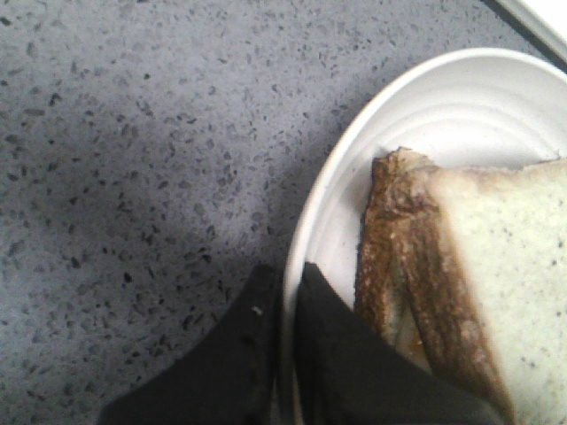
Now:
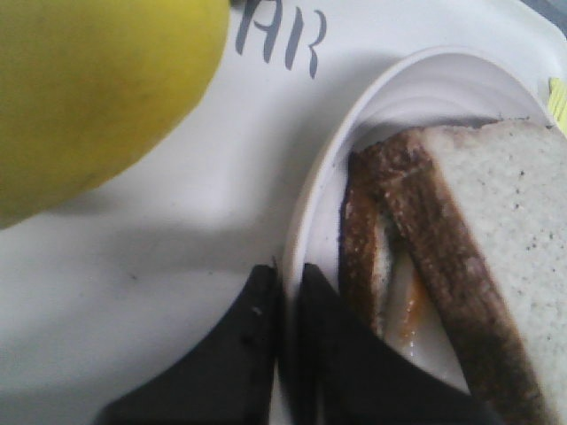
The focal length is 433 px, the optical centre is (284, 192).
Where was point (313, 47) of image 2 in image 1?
out of view
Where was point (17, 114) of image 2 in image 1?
out of view
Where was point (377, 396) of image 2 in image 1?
on the gripper
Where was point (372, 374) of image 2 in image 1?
on the gripper
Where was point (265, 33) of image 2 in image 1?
out of view
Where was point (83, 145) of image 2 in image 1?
out of view
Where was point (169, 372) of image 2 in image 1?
on the gripper
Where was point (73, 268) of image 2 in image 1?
out of view
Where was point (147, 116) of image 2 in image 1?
out of view
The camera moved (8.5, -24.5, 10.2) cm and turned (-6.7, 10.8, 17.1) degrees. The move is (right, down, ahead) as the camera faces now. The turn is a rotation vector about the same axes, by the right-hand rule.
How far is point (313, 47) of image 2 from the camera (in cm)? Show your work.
Match in image 1: out of view, so can't triangulate
Depth by eye ≈ 18.0 cm
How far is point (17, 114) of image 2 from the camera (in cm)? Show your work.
Match in image 1: out of view, so can't triangulate
Depth by eye ≈ 6.3 cm
